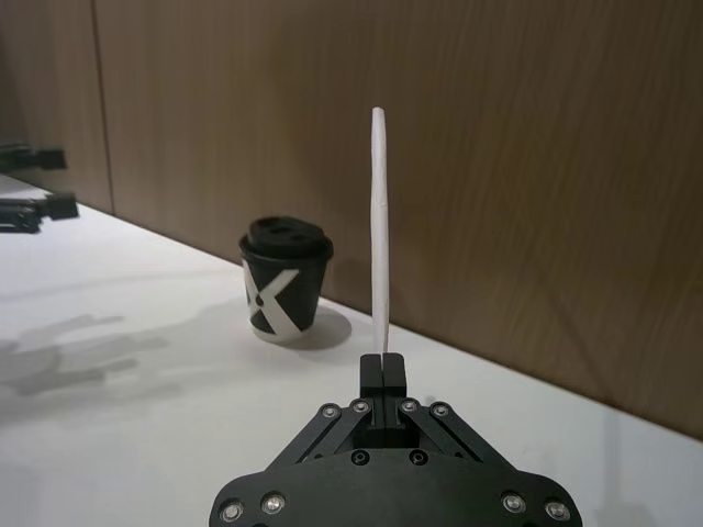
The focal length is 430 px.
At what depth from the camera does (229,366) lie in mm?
390

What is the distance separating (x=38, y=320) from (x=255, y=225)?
0.761ft

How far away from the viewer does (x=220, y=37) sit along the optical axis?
491 millimetres

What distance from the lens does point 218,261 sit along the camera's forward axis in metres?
0.59

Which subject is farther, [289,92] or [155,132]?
[155,132]

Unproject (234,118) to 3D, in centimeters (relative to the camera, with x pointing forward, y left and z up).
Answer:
(51.7, 14.3, 17.6)

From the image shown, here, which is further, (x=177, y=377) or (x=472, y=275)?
(x=472, y=275)

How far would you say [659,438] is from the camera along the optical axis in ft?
1.20

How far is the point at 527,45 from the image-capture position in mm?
340

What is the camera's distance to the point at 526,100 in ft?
1.16

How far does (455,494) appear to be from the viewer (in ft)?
0.33

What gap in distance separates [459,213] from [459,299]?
88 mm

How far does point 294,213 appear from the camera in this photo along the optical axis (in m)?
0.52

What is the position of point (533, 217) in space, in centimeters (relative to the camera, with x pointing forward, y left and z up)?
(37.8, -15.8, 4.0)

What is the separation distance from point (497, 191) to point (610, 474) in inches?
9.60

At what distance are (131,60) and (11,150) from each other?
0.30 metres

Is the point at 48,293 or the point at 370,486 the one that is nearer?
the point at 370,486
